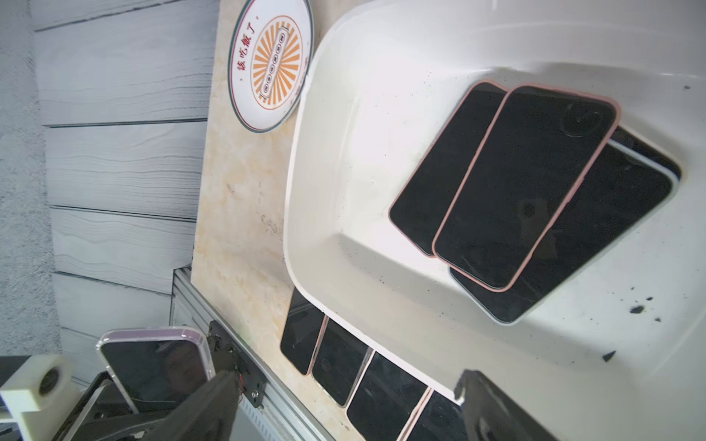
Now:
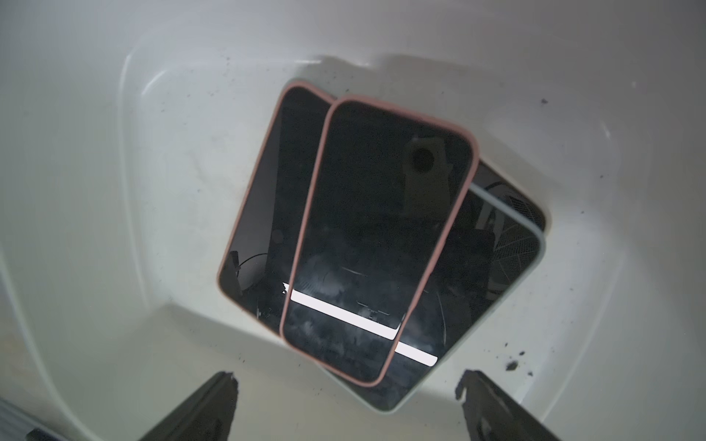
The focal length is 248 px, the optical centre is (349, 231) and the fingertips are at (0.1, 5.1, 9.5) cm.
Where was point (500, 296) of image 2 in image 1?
[631, 225]
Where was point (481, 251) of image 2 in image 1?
[615, 190]
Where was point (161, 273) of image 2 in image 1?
[341, 211]
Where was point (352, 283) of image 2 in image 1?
[499, 206]
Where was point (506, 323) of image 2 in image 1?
[635, 265]
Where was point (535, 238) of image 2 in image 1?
[667, 179]
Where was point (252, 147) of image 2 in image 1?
[432, 128]
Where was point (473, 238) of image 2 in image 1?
[611, 177]
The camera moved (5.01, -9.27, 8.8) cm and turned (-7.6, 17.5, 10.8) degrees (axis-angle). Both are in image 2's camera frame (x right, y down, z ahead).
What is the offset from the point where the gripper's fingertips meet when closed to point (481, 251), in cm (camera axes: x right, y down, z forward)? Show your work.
Same point in image 1: (615, 190)
Lens distortion: small
Corrected for the turn = (615, 190) rotated by (7.6, -17.5, -10.8) degrees = (484, 134)
Parallax in y = 134 - 251 = -117 px
Pixels from centre = 134 - 231 = -97 px
Depth = (focal length * move down - pixels from centre * move ahead) / parallax = (248 * (-9.27) - (-97) * 8.8) / (-117) = (-2298.96 - (-853.6)) / (-117) = -1445.36 / (-117) = 12.4 cm
Right of the camera = (x - centre x) * depth / focal length = (481 - 349) * 12.4 / 248 = 6.6 cm
Down from the camera = (y - centre y) * depth / focal length = (251 - 231) * 12.4 / 248 = 1.0 cm
Offset = (right, down, depth) - fingertips = (6.6, 1.0, 12.4) - (0.1, 5.1, 9.5) = (6.5, -4.1, 2.9) cm
Is that point where the fingertips would close? no
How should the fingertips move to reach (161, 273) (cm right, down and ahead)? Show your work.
Same point in image 1: (341, 211)
Lens distortion: small
Corrected for the turn = (341, 211) rotated by (7.6, -17.5, -10.8) degrees = (254, 185)
Parallax in x = 254 - 161 = 93 px
Pixels from centre = 254 - 349 = -95 px
Depth = (focal length * move right - pixels from centre * move ahead) / parallax = (248 * 5.01 - (-95) * 8.8) / 93 = (1242.48 - (-836)) / 93 = 2078.48 / 93 = 22.3 cm
Right of the camera ≈ -16.9 cm
Down from the camera ≈ 3.5 cm
Offset = (right, down, depth) - fingertips = (-16.9, 3.5, 22.3) - (0.1, 5.1, 9.5) = (-17.0, -1.6, 12.8) cm
Is that point where the fingertips would close? no
